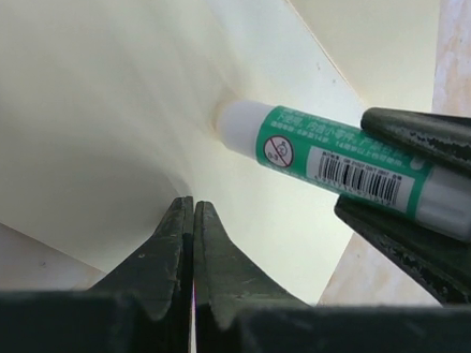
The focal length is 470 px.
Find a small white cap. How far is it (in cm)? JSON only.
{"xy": [241, 116], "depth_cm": 14.4}
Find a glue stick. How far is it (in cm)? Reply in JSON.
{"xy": [321, 150], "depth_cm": 12.4}
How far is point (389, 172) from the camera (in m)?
0.112
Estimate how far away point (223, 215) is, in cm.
16.6
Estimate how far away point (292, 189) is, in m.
0.185
